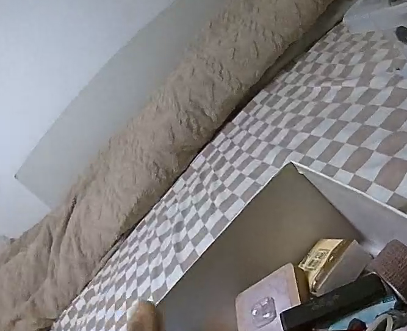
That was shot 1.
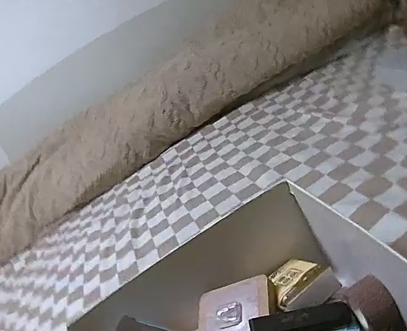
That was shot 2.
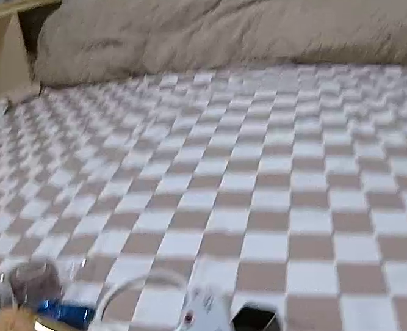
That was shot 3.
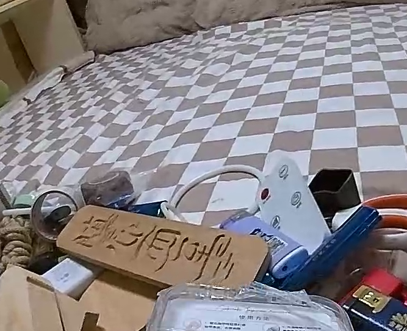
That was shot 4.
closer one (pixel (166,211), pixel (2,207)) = pixel (166,211)
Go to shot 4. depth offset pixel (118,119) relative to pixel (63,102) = -21.1 centimeters
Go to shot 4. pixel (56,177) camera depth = 47.4 centimeters
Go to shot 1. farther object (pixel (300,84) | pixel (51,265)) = pixel (51,265)
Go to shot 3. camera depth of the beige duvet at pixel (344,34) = 81.4 centimeters
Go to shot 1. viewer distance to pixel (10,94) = 122.6 centimeters
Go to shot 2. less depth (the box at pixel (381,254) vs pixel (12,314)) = the box at pixel (381,254)
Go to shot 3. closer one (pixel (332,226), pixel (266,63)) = pixel (332,226)
